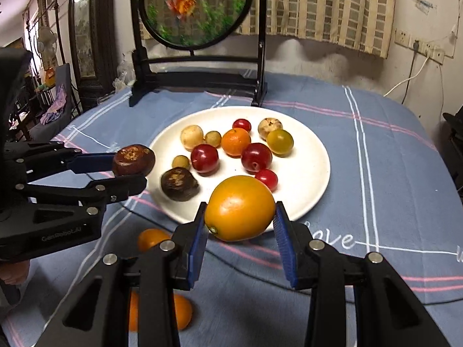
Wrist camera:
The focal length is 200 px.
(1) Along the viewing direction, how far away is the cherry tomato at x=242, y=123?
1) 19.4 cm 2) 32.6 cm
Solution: 2
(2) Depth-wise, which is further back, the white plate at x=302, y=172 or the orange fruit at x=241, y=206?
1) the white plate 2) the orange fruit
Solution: 1
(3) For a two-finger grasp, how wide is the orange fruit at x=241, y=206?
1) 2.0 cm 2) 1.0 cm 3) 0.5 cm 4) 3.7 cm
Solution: 4
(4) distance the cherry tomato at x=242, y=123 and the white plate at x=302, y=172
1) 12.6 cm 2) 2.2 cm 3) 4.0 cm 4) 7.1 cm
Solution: 1
